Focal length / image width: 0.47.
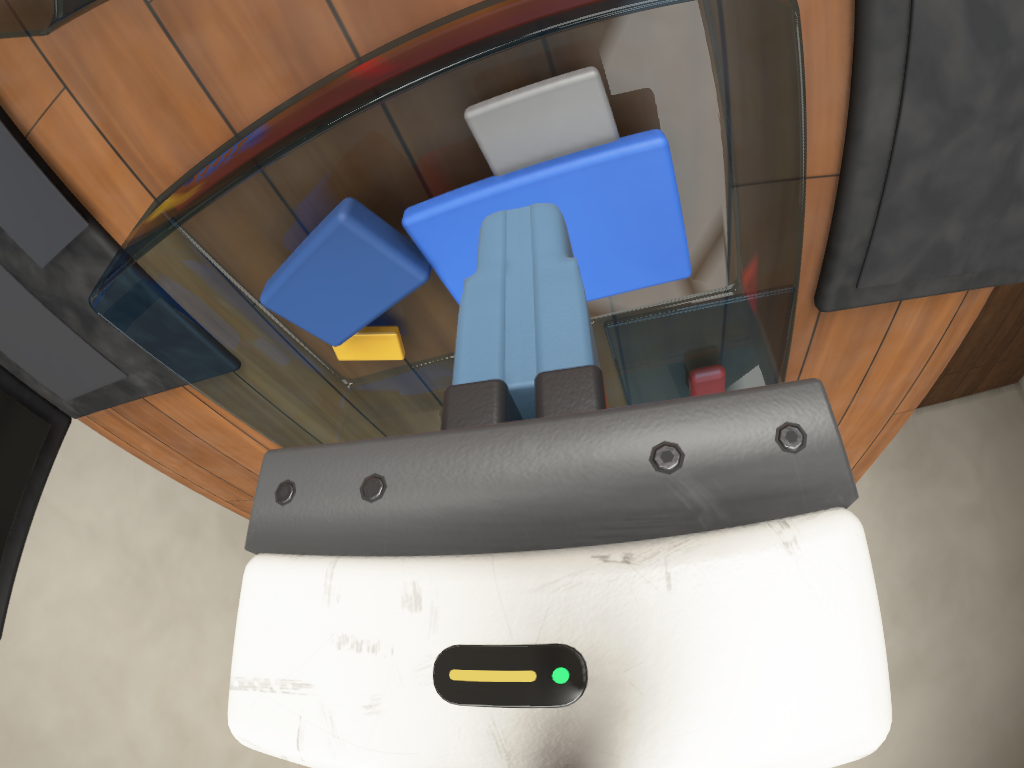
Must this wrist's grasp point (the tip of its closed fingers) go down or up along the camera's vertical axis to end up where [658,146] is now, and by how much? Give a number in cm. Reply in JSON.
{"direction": "up", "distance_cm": 6.8}

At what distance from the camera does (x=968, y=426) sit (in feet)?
5.987

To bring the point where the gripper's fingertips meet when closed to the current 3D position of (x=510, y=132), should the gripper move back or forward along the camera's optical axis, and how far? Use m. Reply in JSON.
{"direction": "forward", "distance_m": 0.062}

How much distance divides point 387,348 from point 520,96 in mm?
196

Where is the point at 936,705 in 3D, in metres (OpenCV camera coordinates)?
(1.916, 1.451, 1.234)

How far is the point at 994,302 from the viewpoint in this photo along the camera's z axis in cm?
128.7

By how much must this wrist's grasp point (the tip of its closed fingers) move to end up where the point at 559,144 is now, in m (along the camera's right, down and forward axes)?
(0.014, -0.072, 0.066)

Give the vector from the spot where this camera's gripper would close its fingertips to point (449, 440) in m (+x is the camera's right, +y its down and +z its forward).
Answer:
(-0.016, 0.041, -0.055)

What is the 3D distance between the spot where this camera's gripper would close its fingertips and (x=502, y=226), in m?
0.021

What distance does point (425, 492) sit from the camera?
68 mm

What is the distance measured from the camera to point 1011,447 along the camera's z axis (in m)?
1.651

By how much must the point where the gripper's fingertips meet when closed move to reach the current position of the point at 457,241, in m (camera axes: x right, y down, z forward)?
(-0.033, -0.037, 0.102)

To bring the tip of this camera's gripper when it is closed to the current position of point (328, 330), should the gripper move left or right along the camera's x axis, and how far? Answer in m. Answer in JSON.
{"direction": "left", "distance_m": 0.114}

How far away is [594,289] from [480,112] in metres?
0.114

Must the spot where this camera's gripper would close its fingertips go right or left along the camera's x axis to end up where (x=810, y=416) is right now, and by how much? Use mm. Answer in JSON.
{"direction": "right", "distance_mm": 35}

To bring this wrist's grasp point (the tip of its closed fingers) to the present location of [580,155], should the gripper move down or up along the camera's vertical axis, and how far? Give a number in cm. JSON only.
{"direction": "up", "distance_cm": 6.7}

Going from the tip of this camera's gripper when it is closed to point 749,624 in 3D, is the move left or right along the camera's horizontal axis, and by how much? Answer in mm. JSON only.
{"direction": "right", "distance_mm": 21}

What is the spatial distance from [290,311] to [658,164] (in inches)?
8.20

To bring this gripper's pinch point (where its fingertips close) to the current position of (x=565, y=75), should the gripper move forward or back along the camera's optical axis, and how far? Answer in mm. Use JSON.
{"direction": "forward", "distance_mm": 43}

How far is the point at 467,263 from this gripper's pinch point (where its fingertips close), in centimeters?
12.2
